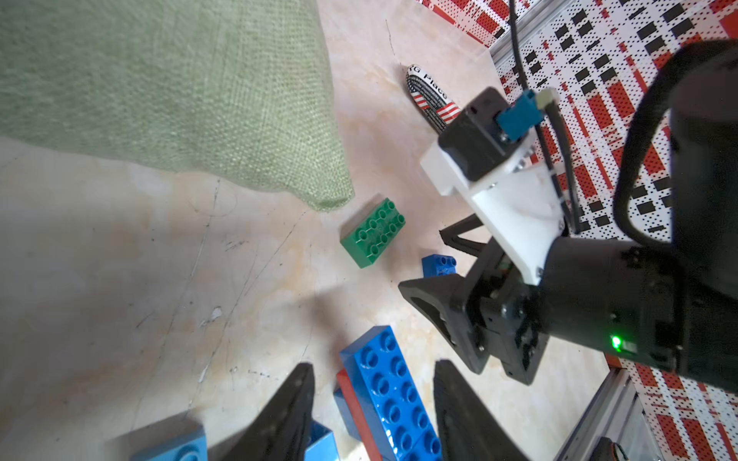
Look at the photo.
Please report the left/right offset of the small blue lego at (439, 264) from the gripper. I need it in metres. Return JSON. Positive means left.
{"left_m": -0.07}
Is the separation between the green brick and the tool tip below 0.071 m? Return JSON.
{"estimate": false}
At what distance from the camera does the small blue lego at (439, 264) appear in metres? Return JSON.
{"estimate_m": 0.27}
